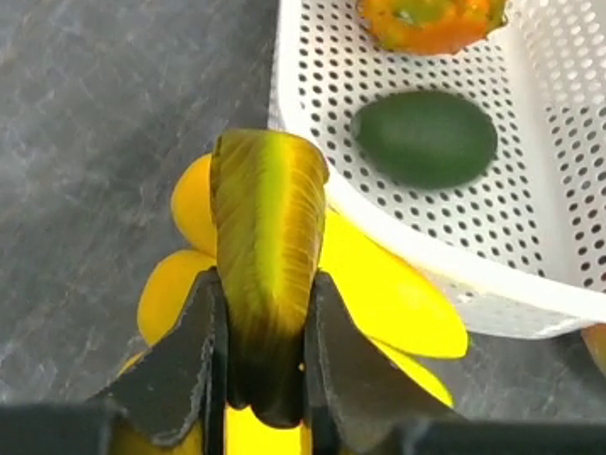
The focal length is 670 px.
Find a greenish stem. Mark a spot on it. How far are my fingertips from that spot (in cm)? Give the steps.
Where the fingertips would meet: at (271, 286), depth ≈ 14.9 cm
Greenish stem: at (269, 220), depth ≈ 12.4 cm
Forward = object depth - fingertip depth = 12.4 - 14.9 = -2.5 cm
Right of the fingertips ≈ 0.0 cm
Down from the fingertips ≈ -1.5 cm
Distance = √(forward² + right² + down²) = √((-2.5)² + 0.0² + (-1.5)²) = 2.9 cm
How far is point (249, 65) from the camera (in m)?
0.480
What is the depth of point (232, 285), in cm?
12.2
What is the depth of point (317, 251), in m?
0.131
